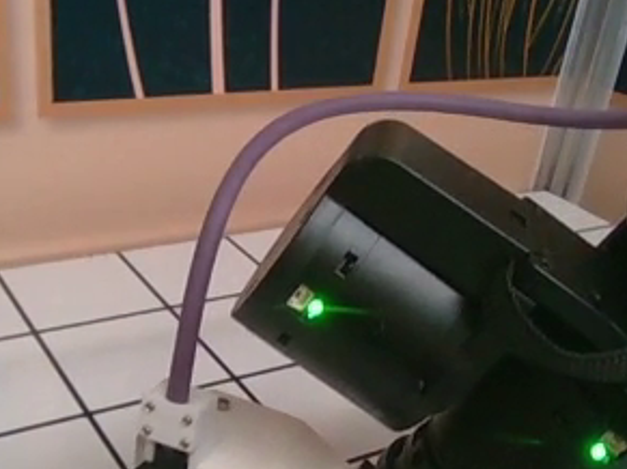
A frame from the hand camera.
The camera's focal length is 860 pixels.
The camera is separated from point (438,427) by 24.8 centimetres.
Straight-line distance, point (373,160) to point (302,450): 12.3 centimetres.
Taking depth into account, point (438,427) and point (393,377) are 3.4 centimetres apart.
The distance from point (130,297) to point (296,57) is 27.4 centimetres.
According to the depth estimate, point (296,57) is 76.7 centimetres from the camera.
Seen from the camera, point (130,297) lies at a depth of 62.0 centimetres.
